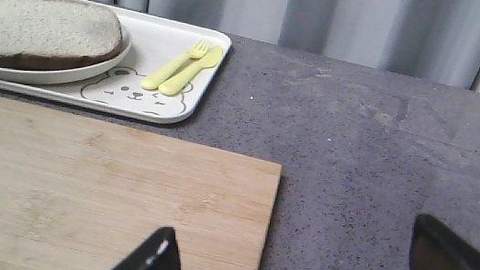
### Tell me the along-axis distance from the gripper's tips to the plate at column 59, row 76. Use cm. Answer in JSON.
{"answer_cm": 37.0}

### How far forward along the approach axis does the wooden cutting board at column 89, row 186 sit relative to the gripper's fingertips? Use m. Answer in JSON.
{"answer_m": 0.226}

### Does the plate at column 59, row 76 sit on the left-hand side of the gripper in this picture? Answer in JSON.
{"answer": true}

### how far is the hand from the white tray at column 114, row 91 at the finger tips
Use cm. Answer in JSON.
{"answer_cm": 44.9}

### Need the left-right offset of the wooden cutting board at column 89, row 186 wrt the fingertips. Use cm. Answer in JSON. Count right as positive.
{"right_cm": -16.5}

